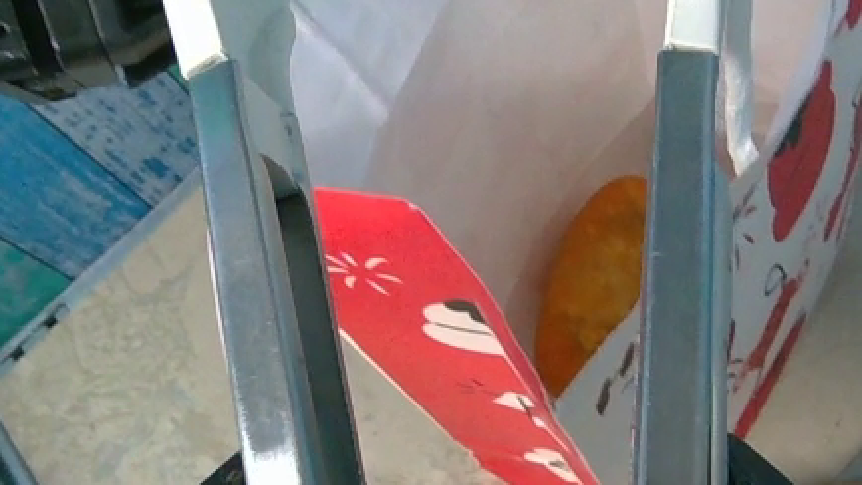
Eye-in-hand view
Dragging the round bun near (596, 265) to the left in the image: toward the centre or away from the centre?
toward the centre
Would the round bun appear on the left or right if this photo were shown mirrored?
left
